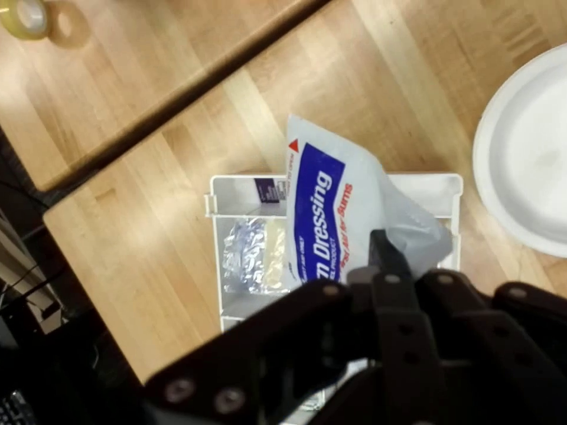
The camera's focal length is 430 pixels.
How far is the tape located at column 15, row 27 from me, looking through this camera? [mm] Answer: 428 mm.
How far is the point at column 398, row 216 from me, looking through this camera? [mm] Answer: 161 mm.
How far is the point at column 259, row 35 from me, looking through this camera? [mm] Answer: 381 mm.
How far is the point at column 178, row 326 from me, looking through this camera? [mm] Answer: 471 mm.
